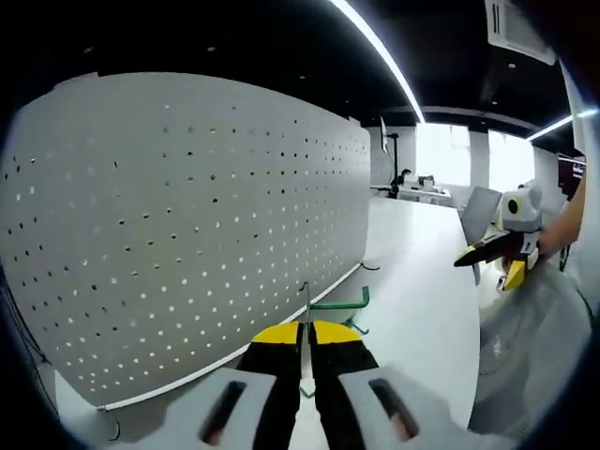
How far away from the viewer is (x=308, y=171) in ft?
1.00

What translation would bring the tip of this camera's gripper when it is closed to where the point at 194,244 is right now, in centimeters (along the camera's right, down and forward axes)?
(-11.1, -3.4, 6.3)

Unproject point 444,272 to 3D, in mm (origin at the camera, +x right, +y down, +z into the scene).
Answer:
(418, 127, 464)

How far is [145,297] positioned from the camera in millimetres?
146

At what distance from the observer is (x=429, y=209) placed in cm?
140.7

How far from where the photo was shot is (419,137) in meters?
4.37

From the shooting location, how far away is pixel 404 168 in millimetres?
4807

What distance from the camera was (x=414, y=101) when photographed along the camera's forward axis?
2910 millimetres

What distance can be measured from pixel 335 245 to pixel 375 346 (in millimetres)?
220

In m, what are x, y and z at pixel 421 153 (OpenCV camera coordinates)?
(3.251, -2.068, 4.438)

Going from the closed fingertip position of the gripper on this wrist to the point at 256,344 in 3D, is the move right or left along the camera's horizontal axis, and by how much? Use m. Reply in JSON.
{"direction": "left", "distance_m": 0.018}

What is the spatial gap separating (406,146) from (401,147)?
0.14m

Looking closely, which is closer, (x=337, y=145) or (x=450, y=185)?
(x=337, y=145)

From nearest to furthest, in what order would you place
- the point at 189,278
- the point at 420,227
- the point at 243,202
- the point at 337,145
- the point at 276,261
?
the point at 189,278 → the point at 243,202 → the point at 276,261 → the point at 337,145 → the point at 420,227

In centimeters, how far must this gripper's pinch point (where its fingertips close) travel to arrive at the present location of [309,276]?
23.9

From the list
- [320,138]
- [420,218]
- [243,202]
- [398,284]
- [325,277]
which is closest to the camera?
[243,202]

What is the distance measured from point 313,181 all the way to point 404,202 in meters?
1.73

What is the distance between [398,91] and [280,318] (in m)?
4.72

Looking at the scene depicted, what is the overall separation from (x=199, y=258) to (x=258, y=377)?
6.73 inches

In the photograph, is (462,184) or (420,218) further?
(462,184)

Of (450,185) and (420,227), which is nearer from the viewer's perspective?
(420,227)

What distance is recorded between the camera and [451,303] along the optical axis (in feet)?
1.09

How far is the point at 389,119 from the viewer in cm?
450.6

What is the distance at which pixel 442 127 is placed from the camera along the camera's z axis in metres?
3.89

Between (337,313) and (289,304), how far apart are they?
9.8cm

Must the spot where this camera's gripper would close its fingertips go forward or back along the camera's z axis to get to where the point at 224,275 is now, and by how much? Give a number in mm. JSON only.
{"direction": "forward", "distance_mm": 97}

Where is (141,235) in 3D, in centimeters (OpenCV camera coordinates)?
(-15.0, 0.6, 14.0)
